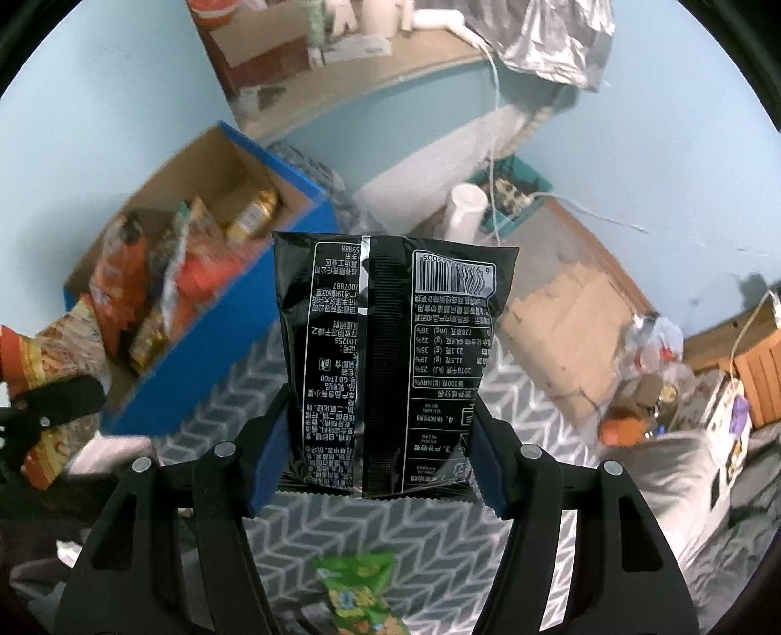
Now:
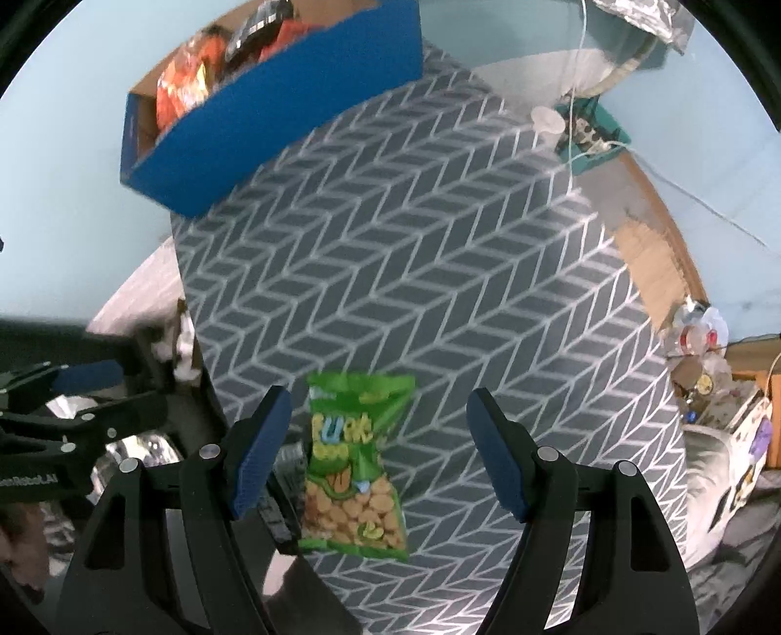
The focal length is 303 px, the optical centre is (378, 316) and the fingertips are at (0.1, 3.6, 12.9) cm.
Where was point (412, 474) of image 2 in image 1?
[409, 602]
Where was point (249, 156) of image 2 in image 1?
[196, 393]
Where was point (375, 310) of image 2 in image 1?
[352, 511]
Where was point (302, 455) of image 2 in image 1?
[327, 609]
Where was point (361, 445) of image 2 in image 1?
[370, 607]
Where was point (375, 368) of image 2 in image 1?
[362, 548]
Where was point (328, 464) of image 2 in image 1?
[351, 619]
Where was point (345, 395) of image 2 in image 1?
[347, 572]
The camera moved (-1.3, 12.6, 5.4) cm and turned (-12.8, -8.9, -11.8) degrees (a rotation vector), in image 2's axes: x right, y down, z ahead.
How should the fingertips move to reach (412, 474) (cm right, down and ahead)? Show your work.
Same point in image 1: (409, 602)
Lens distortion: too large to triangulate
Depth ≈ 20.9 cm
Right of the camera ≈ 2.6 cm
Down from the camera ≈ 12.2 cm
Offset = (right, down, depth) − fingertips = (2.6, 12.2, 20.9) − (0.1, 3.6, 12.9) = (2.5, 8.6, 8.0) cm
If I closed now, would that point be between the fingertips? no
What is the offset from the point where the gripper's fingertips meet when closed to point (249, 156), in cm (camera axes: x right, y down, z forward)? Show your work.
Same point in image 1: (196, 393)
Lens distortion: too large to triangulate
Depth ≈ 24.1 cm
Right of the camera ≈ -12.3 cm
Down from the camera ≈ -15.3 cm
Offset = (right, down, depth) − fingertips = (-12.3, -15.3, 24.1) − (0.1, 3.6, 12.9) = (-12.4, -18.9, 11.2) cm
If I closed now, would that point be between the fingertips? no
